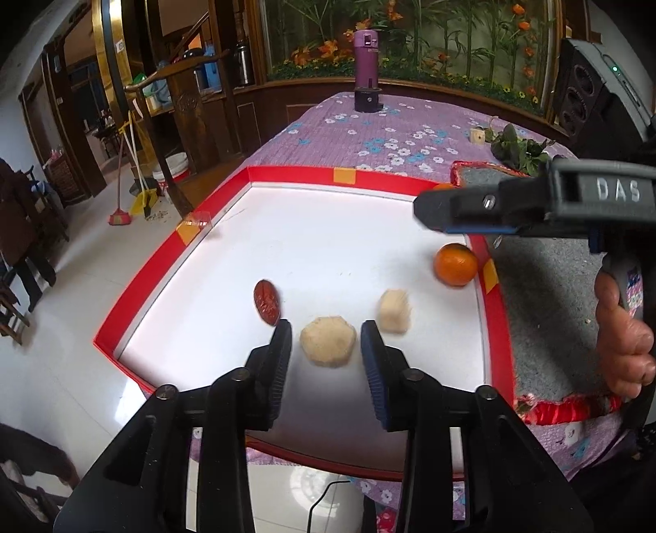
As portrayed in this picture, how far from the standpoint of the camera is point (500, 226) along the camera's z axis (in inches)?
3.50

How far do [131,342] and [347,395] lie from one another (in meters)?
0.168

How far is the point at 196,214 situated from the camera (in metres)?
0.220

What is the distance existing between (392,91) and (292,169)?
1.270 metres

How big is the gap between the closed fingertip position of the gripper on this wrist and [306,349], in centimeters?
1.7

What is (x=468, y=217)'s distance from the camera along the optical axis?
9.8 cm

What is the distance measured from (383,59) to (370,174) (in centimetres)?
137.2

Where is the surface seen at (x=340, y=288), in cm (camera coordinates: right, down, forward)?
(1.2, 1.5, 18.6)

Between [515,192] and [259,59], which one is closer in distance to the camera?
[515,192]

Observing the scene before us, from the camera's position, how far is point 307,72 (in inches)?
45.10

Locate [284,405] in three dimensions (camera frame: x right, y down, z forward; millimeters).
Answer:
(-23, 79, 129)

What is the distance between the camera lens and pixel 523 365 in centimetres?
13.0

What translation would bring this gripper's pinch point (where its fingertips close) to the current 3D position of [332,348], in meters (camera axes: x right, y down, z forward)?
(0.004, 0.009, 0.003)

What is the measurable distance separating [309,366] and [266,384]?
0.071m

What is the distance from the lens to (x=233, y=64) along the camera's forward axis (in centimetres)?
112.9

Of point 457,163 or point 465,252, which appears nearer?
point 465,252

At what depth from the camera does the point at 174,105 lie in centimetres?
73.6

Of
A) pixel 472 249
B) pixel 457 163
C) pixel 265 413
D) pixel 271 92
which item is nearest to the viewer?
pixel 265 413

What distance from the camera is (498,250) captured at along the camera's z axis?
205 millimetres

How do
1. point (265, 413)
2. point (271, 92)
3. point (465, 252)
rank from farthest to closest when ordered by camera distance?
point (271, 92) → point (465, 252) → point (265, 413)

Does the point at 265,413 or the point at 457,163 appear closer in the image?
the point at 265,413

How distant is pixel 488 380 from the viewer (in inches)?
4.87

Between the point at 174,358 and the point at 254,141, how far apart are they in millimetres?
1626

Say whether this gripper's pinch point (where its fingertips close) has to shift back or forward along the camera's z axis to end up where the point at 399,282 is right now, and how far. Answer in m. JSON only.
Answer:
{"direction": "forward", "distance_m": 0.056}

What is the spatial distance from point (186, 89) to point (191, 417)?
115.5 cm

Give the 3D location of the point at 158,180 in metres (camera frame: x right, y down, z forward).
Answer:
(-1.277, -0.673, 1.545)

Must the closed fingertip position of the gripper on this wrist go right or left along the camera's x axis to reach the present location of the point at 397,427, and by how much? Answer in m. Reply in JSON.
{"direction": "right", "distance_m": 0.023}
